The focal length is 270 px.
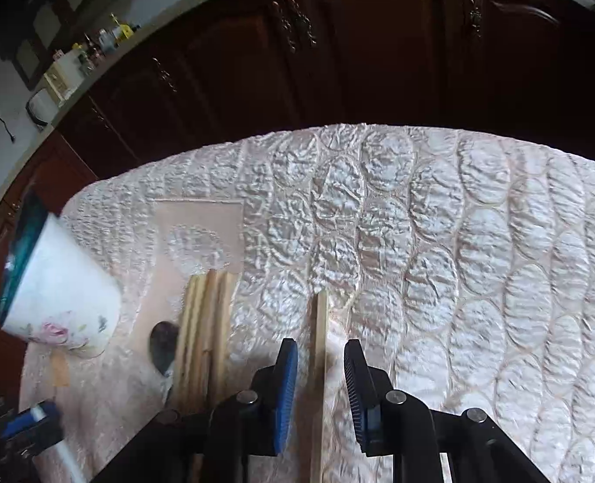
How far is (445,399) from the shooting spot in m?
0.099

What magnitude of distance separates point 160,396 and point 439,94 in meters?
0.785

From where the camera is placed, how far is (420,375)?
110 millimetres

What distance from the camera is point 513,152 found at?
0.111 metres

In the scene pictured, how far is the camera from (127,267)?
234mm

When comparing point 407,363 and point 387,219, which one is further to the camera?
point 387,219

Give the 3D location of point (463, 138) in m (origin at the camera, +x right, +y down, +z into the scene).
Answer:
(0.093, -0.063, 0.125)

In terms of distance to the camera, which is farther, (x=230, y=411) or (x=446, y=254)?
(x=446, y=254)

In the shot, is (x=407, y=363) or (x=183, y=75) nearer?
(x=407, y=363)

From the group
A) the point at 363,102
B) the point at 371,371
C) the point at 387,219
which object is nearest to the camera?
the point at 371,371

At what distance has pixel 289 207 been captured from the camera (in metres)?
0.162

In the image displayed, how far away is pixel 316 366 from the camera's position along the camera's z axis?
0.132 m

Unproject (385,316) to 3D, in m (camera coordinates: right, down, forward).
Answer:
(0.046, 0.039, 0.131)

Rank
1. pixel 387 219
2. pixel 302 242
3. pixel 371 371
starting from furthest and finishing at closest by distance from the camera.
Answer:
1. pixel 302 242
2. pixel 387 219
3. pixel 371 371

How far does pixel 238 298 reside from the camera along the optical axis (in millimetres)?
170

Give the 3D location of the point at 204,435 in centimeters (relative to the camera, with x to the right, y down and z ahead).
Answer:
(-2.8, 5.4, 5.9)

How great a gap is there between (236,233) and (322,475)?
157mm

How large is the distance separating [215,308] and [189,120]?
2.756 feet

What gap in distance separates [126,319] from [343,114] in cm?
70.9

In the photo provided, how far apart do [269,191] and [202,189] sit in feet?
0.198

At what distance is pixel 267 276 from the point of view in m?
0.167

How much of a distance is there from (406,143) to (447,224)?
0.052 metres

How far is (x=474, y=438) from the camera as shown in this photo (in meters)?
0.043
